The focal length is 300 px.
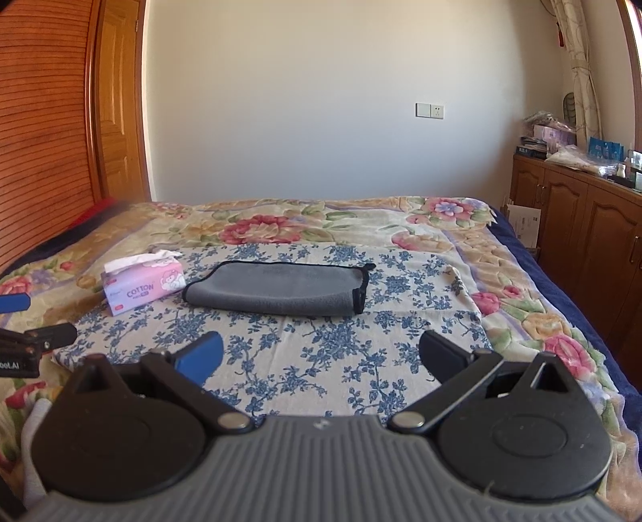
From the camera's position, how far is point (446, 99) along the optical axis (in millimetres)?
1472

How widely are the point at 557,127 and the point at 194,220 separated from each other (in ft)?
6.134

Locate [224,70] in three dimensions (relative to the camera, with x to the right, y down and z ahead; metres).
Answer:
(-0.633, -1.235, 1.543)

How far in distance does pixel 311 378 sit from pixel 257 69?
183.3cm

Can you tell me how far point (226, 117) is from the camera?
1686mm

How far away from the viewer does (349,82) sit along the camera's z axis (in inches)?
59.78

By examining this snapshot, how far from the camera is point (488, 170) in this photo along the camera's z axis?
161.0 centimetres

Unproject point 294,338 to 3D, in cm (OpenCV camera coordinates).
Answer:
(-3.8, 10.2, 39.5)

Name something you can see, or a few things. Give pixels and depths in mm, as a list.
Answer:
- tissue box (143,287): 454 mm
- grey towel (280,287): 506 mm
- floral quilt (280,224): 921 mm

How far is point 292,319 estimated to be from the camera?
438mm

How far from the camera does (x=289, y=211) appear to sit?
102.2 centimetres

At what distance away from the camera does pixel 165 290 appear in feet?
1.599

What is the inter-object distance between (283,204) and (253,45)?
1.241m

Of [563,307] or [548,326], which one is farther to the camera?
[563,307]

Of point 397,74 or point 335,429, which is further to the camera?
point 397,74

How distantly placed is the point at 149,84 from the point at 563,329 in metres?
2.519

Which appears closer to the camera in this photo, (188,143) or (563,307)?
(563,307)

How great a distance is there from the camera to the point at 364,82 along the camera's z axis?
1507 mm
